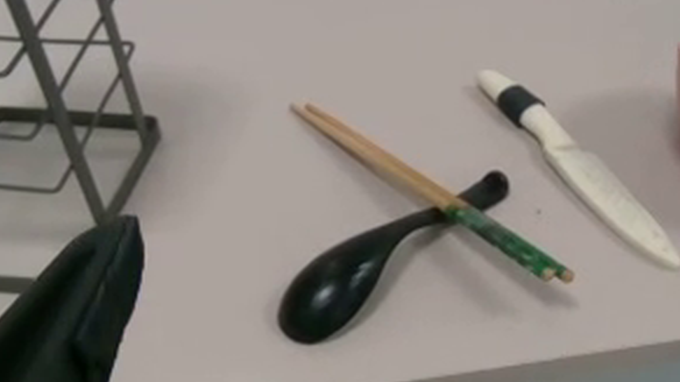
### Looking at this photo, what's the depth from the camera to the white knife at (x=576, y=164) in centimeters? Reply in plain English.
Roughly 45.2 centimetres from the viewpoint.

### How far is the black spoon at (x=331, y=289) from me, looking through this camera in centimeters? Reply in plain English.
I'd estimate 36.0 centimetres.

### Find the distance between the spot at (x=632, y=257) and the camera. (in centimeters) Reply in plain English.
It's roughly 40.1 centimetres from the lens.

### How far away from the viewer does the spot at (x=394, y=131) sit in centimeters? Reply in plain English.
The camera is 50.5 centimetres from the spot at (x=394, y=131).

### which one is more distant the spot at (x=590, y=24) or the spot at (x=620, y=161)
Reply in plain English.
the spot at (x=590, y=24)

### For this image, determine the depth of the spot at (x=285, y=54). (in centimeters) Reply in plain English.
59.6 centimetres from the camera.

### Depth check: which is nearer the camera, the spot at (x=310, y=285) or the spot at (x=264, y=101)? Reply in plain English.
I'd say the spot at (x=310, y=285).

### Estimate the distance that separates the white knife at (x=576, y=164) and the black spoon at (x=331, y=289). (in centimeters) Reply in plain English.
I get 18.2 centimetres.

